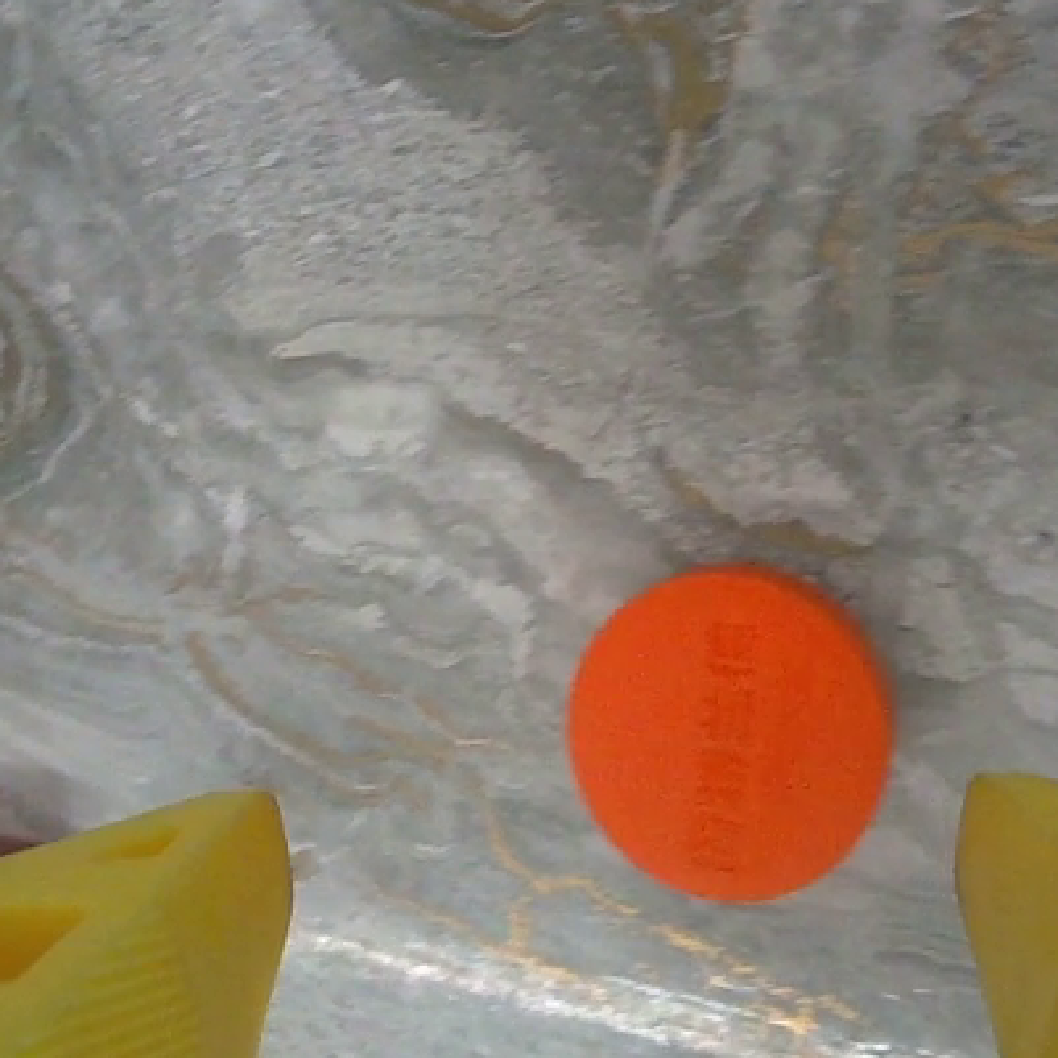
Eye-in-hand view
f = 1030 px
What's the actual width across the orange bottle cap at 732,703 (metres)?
0.051 metres.

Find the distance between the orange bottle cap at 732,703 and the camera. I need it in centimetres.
15.8 centimetres.

